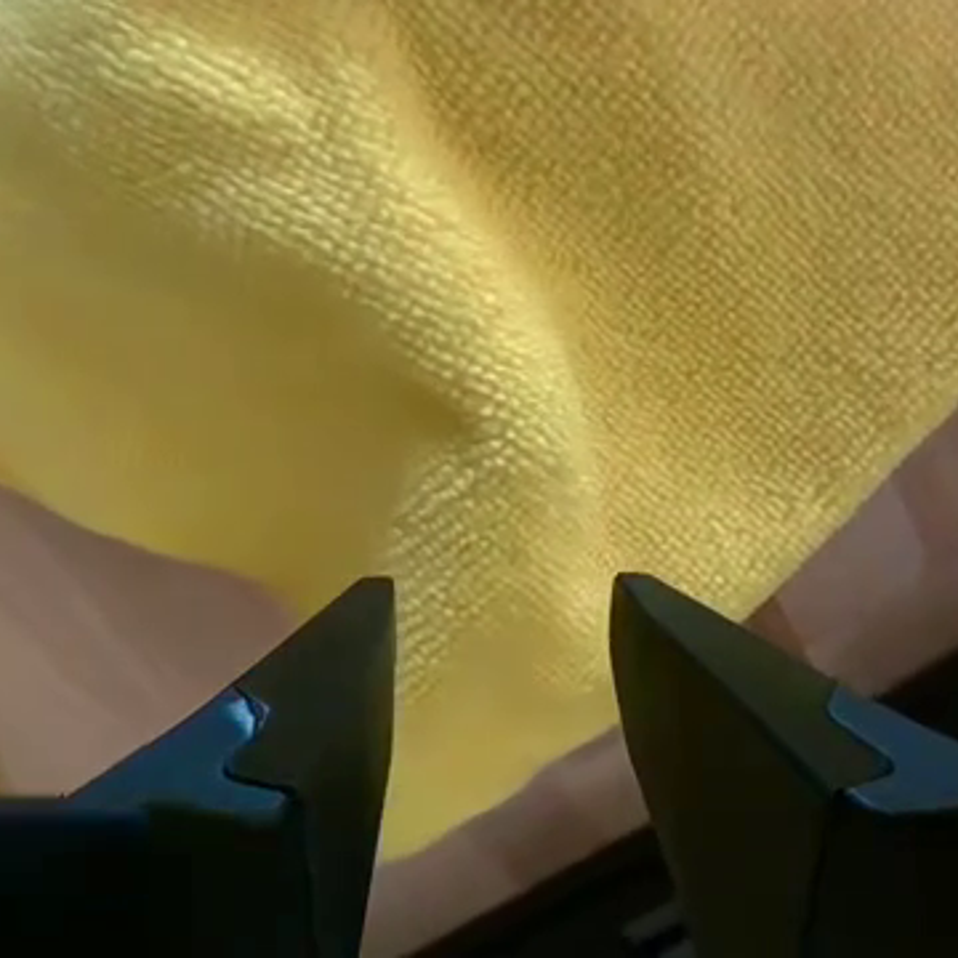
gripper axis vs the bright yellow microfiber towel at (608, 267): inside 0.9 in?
Nope.

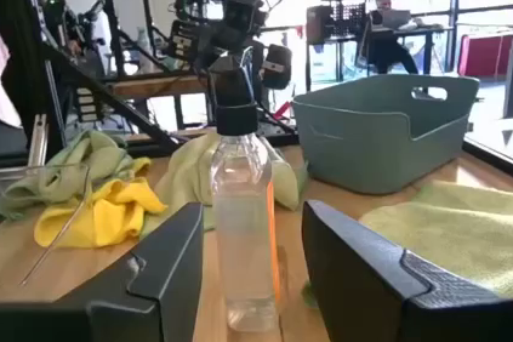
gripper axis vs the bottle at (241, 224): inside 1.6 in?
Nope.

